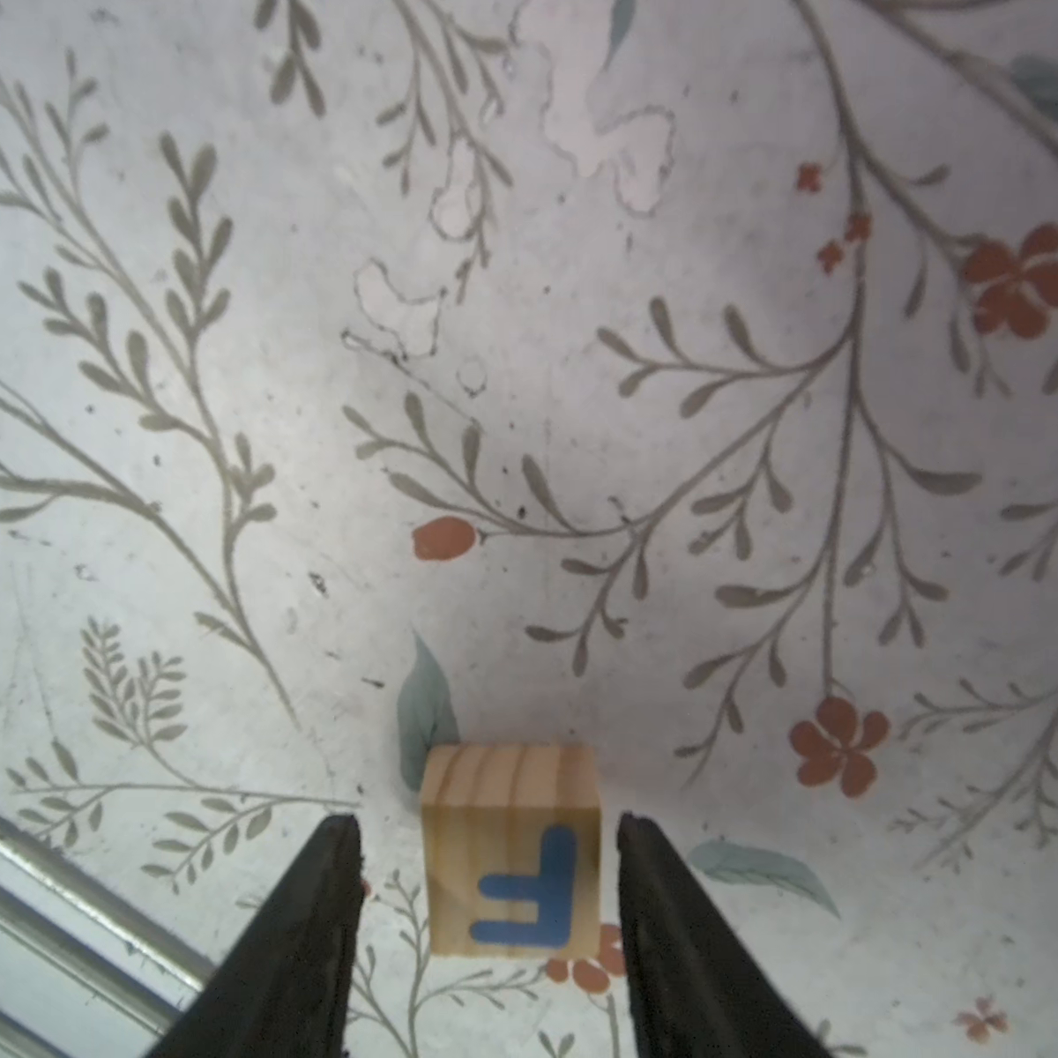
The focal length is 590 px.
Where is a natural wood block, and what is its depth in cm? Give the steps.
Pixel: (509, 799)
Edge pixels: (425, 850), (600, 852)
Size in the image = √((600 − 425)² + (852 − 850)²) = 175 px
Actual size ≈ 2.8 cm
Distance from the camera = focal length × actual size / size in the image = 590 × 2.8 / 175 = 9.4 cm
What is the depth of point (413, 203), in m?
0.086
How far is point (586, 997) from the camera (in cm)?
12.3
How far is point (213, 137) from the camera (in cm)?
8.6
